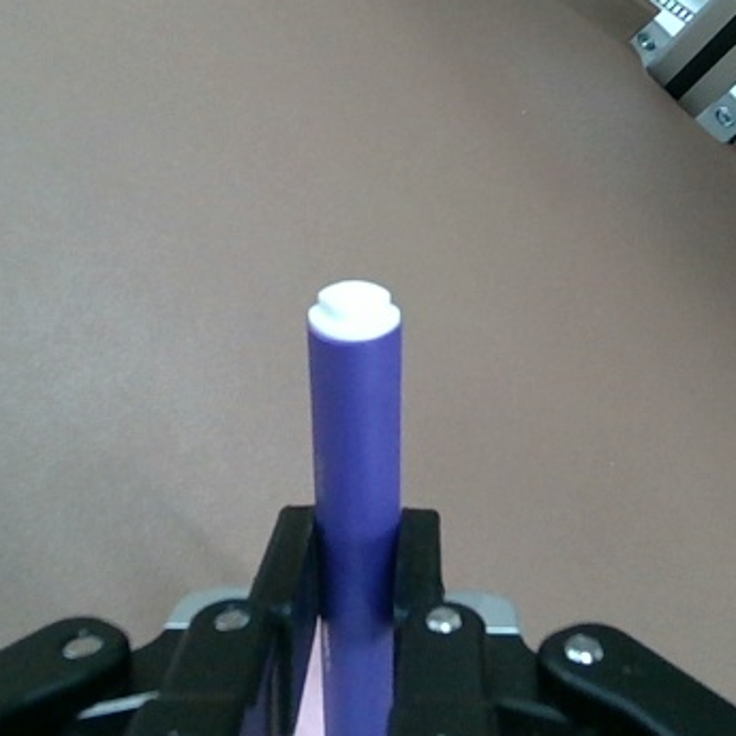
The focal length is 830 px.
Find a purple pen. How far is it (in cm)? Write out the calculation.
Location: (354, 441)
Opposite edges: (315, 515), (401, 515)
Span in pixels = 401 - 315 = 86 px
True span ≈ 1.5 cm
Distance = focal length * true span / span in pixels = 830 * 1.5 / 86 = 14.5 cm
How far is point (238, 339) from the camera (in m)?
0.305
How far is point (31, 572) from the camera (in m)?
0.253
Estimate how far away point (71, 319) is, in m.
0.289
